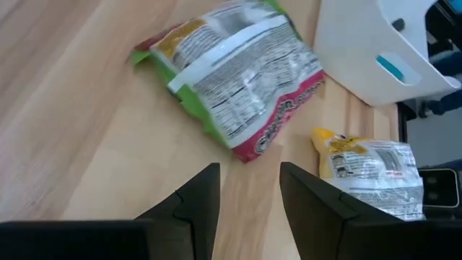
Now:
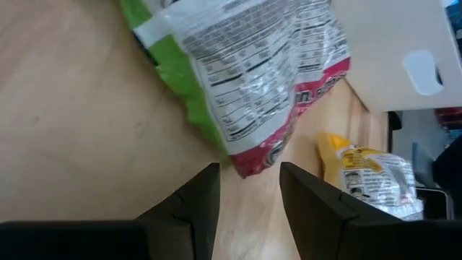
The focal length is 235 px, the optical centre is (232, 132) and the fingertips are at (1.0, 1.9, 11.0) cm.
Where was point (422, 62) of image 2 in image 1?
[393, 59]
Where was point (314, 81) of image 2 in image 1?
[293, 92]
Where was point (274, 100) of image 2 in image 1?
[253, 110]
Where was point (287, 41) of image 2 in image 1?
[258, 72]
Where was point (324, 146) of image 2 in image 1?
[316, 140]
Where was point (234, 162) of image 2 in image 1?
[235, 152]
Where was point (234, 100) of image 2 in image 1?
[226, 114]
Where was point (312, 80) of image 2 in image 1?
[291, 92]
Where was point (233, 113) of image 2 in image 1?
[227, 121]
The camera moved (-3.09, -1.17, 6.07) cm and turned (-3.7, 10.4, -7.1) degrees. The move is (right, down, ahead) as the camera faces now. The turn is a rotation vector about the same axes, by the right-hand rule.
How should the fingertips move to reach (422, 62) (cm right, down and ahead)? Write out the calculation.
Same point in image 1: (393, 59)
Lens distortion: small
Without the rotation = (393, 59) rotated by (3.7, -10.4, 7.1) degrees = (347, 67)
Shift in x = 347 - 422 = -75 px
Pixels from centre = 347 - 232 = 115 px
Depth = (focal length * move right - pixels from centre * move ahead) / shift = (235 * (-3.09) - 115 * 6.07) / (-75) = (-726.15 - 698.05) / (-75) = -1424.2 / (-75) = 19.0 cm
Right of the camera ~ 15.7 cm
Down from the camera ~ -5.7 cm
From the fingertips = (right, down, depth) - fingertips = (15.7, -5.7, 19.0) - (1.0, 1.9, 11.0) = (14.7, -7.6, 8.0) cm
Is that point where the fingertips would close? no
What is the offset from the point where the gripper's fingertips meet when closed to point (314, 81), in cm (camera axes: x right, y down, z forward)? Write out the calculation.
Same point in image 1: (293, 92)
Lens distortion: small
Without the rotation = (293, 92) rotated by (3.7, -10.4, 7.1) degrees = (255, 83)
Shift in x = 255 - 314 = -59 px
Pixels from centre = 255 - 232 = 23 px
Depth = (focal length * move right - pixels from centre * move ahead) / shift = (235 * (-3.09) - 23 * 6.07) / (-59) = (-726.15 - 139.61) / (-59) = -865.76 / (-59) = 14.7 cm
Right of the camera = (x - centre x) * depth / focal length = (314 - 232) * 14.7 / 235 = 5.1 cm
Down from the camera = (y - centre y) * depth / focal length = (81 - 132) * 14.7 / 235 = -3.2 cm
From the fingertips = (right, down, depth) - fingertips = (5.1, -3.2, 14.7) - (1.0, 1.9, 11.0) = (4.1, -5.1, 3.7) cm
Is that point where the fingertips would close? no
